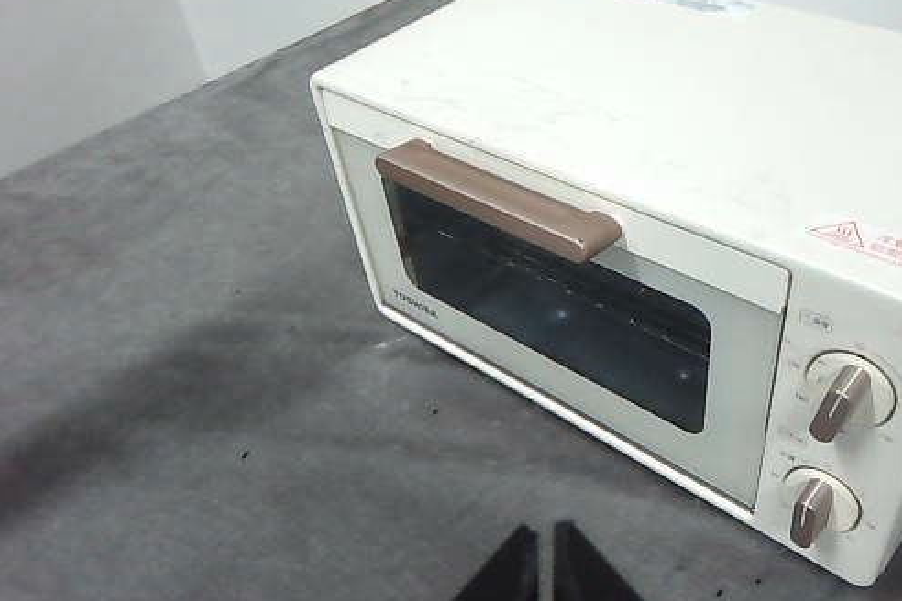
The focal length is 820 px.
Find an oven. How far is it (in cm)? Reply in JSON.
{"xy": [710, 228], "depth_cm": 33.2}
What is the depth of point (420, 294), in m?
0.544
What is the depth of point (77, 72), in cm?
148.5
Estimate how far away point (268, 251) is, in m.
0.684
